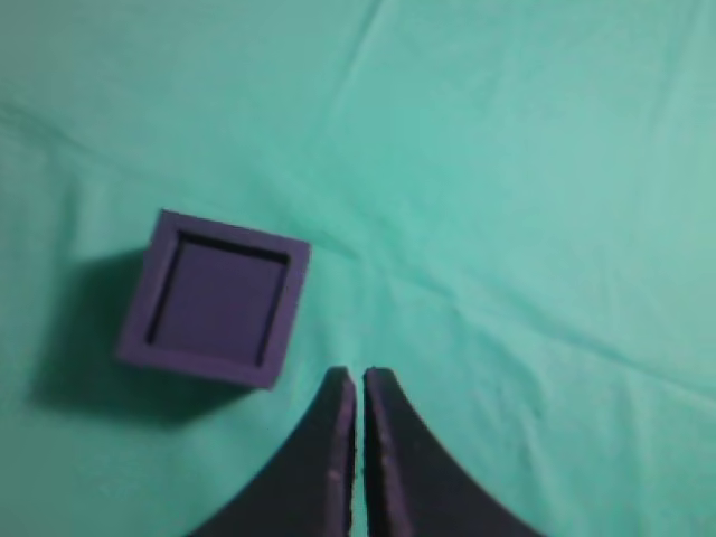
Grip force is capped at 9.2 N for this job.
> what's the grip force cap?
The grip force cap is 9.2 N.
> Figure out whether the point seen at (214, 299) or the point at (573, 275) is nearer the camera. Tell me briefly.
The point seen at (214, 299), it seems.
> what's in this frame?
A dark purple square block with a recessed face sits on a creased green cloth, with dark gripper fingers at the bottom edge.
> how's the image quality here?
The image is soft and a bit blurry, with the right side brighter than the left.
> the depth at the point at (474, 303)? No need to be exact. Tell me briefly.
0.38 meters.
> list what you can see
dark square block, green cloth, gripper fingers
